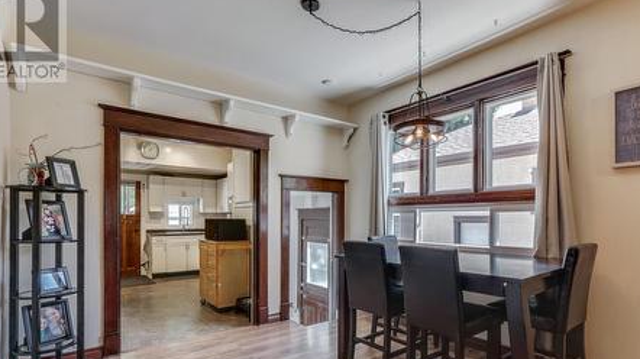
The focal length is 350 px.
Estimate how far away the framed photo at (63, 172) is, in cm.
262.7
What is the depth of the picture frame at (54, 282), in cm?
258.6
